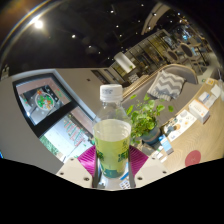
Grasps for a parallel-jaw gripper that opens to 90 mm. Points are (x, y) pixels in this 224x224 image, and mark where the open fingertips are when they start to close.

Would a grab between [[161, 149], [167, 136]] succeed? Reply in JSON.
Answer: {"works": false, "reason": "blocked"}

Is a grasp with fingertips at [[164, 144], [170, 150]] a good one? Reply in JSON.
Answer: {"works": false, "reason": "too_narrow"}

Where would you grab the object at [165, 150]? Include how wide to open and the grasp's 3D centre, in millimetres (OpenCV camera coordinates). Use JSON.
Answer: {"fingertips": [[162, 153], [170, 139]], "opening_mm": 85, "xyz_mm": [282, 181, 358]}

